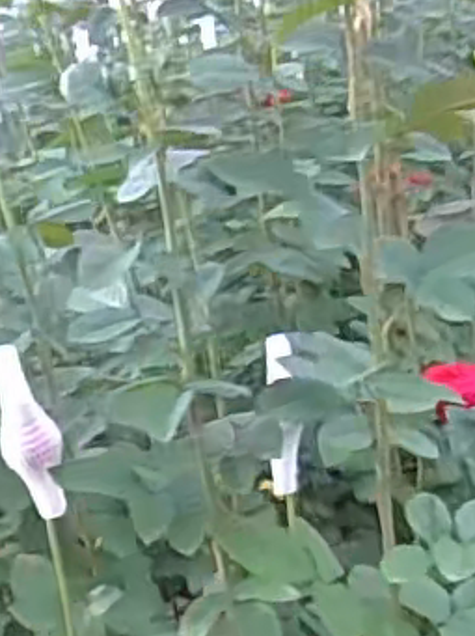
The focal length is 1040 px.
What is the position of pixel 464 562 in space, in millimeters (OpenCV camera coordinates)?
(117, 126, 525)

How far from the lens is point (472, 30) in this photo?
133.4 cm

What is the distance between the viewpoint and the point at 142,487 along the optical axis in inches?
22.25

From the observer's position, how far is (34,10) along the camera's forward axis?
94.4cm

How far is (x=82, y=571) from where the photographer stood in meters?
0.77

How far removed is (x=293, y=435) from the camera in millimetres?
653

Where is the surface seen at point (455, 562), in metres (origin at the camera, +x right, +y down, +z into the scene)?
(0.113, 0.126, 0.527)

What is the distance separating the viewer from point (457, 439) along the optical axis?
927 mm

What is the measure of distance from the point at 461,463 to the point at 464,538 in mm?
384

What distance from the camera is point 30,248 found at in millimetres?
649

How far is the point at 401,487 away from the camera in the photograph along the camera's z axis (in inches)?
36.55

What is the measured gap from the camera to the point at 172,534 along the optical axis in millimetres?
565

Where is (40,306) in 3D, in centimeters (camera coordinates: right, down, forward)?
(-12.4, -0.6, 67.0)
